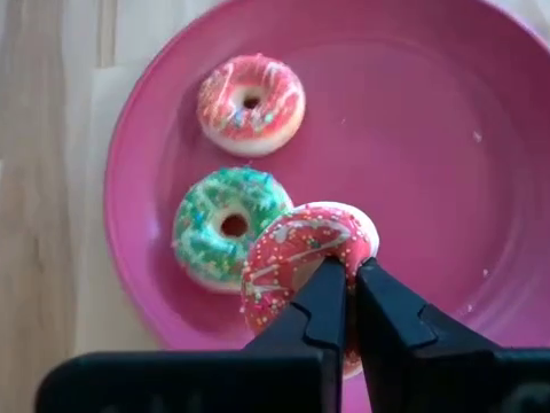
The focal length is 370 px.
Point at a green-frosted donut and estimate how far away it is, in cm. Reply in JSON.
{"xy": [238, 194], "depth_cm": 15.3}
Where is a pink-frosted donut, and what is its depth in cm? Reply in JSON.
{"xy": [252, 92], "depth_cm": 17.7}
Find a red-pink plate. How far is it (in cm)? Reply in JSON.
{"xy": [448, 139], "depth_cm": 17.3}
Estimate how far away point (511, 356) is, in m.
0.035
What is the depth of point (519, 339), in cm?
12.7
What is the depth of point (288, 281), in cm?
10.3
